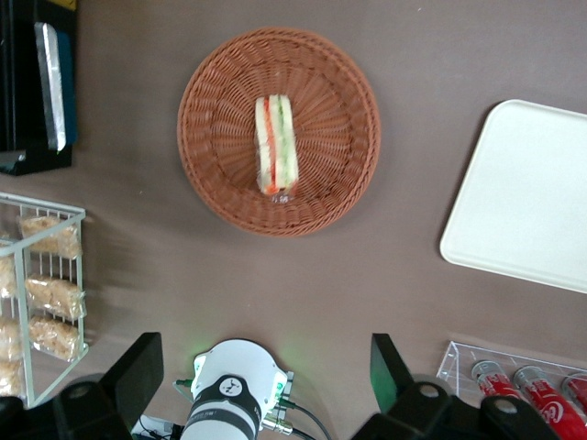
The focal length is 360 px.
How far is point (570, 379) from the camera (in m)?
0.644
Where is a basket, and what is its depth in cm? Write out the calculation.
Position in the image: (220, 110)
Edges: (278, 28), (278, 236)
Apparent size = 236 - 28 = 208 px
Actual size ≈ 29.0 cm
Depth = focal length × actual size / apparent size = 360 × 29.0 / 208 = 50.2 cm
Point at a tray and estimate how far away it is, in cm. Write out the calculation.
Position in the image: (528, 197)
Edges: (511, 276), (549, 106)
Apparent size = √((549 - 511)² + (276 - 106)²) = 174 px
Actual size ≈ 27.1 cm
Depth = focal length × actual size / apparent size = 360 × 27.1 / 174 = 56.1 cm
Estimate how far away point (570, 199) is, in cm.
54.8
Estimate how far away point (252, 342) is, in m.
0.670
